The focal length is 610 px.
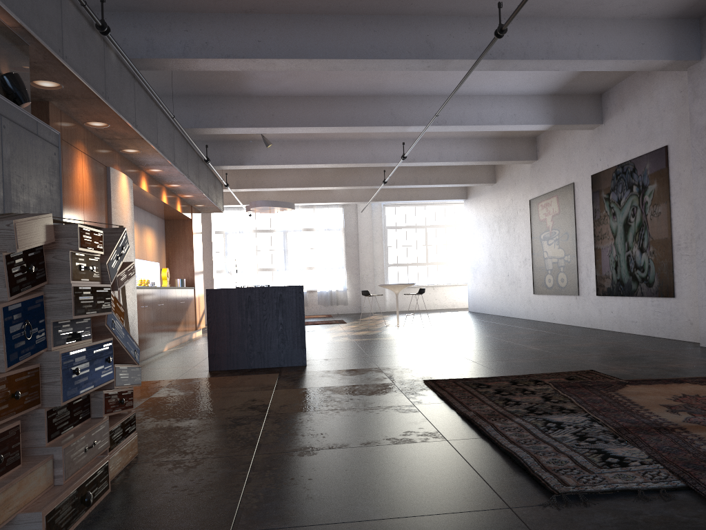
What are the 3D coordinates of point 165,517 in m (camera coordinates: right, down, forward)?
(-0.88, 0.98, 2.51)

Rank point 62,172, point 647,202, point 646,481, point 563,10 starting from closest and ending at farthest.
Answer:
1. point 646,481
2. point 62,172
3. point 563,10
4. point 647,202

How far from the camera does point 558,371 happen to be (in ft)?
19.7

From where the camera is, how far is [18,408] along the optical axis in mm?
2282

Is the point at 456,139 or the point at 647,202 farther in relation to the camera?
the point at 456,139

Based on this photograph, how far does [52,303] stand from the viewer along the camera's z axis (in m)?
2.57

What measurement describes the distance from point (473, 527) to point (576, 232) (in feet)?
32.4

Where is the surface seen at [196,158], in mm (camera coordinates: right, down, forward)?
(-3114, -2040, 10392)

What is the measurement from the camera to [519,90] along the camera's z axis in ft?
32.2

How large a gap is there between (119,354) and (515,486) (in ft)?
7.52

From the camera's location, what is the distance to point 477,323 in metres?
13.5

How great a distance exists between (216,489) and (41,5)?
11.9ft

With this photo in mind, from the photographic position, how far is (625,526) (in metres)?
2.23

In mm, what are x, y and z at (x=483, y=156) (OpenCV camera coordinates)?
(2227, -2583, 13005)

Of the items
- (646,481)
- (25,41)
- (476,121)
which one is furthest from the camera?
(476,121)

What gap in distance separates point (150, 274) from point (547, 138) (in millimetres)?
8414

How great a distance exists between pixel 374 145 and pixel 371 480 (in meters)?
10.5

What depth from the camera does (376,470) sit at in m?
3.03

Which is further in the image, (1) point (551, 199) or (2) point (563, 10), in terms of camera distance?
(1) point (551, 199)

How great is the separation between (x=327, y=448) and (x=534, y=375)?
113 inches

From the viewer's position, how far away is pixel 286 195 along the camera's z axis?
59.7 feet

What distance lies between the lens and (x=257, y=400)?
5.10 m

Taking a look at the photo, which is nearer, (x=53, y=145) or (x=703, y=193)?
(x=53, y=145)
